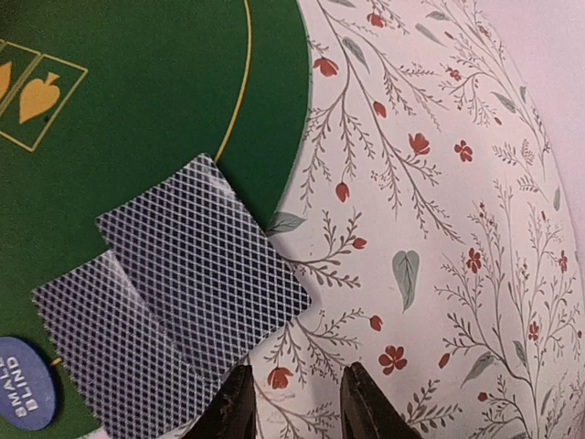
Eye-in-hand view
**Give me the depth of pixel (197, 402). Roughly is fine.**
0.12 m

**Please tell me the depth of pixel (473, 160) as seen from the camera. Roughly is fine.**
0.19 m

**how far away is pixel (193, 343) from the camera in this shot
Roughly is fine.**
0.12 m

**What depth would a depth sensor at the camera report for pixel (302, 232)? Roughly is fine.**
0.15 m

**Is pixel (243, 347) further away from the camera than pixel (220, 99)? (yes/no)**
No

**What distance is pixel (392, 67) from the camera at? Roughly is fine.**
0.19 m

